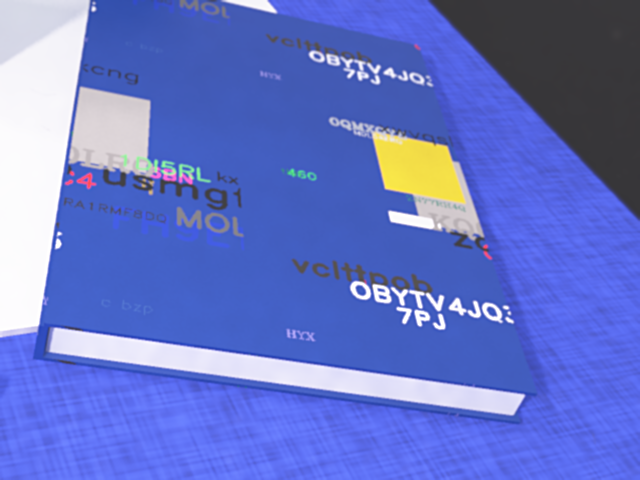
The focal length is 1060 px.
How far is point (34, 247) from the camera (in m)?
0.264
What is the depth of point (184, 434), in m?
0.235
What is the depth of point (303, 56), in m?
0.360
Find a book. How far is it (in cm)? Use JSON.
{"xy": [272, 217], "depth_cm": 28.4}
